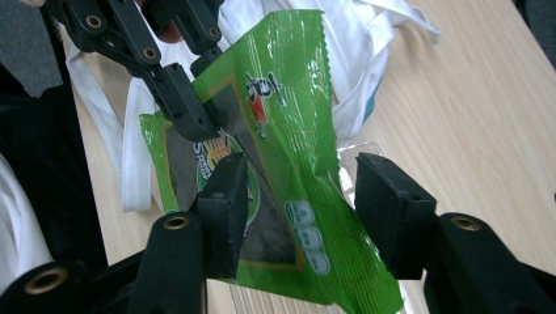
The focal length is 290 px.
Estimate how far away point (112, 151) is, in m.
0.301
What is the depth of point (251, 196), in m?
0.127
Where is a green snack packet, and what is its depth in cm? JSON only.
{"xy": [310, 259], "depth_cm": 10.7}
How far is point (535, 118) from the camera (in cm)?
36.6
